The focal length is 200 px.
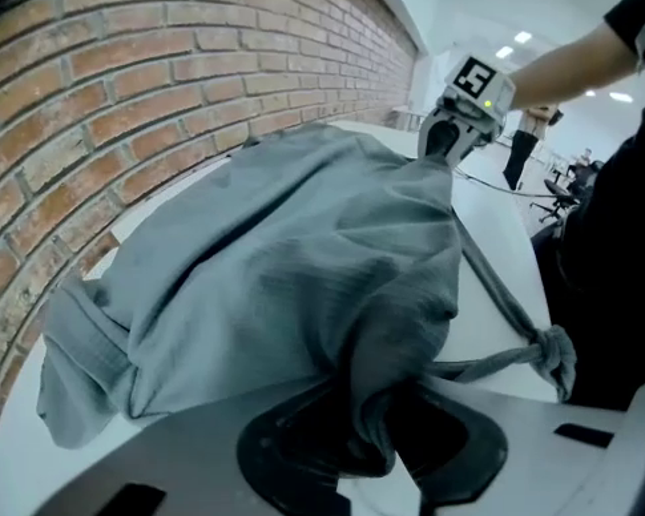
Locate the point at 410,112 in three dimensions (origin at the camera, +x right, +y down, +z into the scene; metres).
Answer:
(0.687, -1.272, 1.410)

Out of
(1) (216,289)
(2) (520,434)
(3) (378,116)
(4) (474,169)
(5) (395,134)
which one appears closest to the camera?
(2) (520,434)

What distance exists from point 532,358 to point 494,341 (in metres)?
0.04

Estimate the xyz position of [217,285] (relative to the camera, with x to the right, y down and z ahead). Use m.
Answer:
(-0.089, 0.022, 0.164)

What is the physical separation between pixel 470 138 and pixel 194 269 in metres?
0.39

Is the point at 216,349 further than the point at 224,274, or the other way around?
the point at 224,274

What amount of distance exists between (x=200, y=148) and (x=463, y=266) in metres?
0.55

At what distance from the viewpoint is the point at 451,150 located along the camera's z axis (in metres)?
0.25

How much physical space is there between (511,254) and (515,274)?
38mm

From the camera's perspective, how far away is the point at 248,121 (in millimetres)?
491

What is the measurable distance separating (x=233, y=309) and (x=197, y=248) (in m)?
0.08

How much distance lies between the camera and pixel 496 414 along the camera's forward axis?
0.129 feet

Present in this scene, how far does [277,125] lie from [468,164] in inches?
22.70

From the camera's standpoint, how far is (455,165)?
257 millimetres

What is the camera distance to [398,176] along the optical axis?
234mm

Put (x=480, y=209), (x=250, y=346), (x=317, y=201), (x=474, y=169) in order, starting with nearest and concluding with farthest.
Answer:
1. (x=250, y=346)
2. (x=317, y=201)
3. (x=480, y=209)
4. (x=474, y=169)

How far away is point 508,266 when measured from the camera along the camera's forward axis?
0.541 feet

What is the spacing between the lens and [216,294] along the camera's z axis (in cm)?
16.0

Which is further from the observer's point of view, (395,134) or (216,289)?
(395,134)

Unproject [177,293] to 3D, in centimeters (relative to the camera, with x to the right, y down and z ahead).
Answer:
(-13.3, 2.9, 16.8)

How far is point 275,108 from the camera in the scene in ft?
1.80

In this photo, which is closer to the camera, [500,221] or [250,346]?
[250,346]

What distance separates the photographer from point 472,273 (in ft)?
0.54
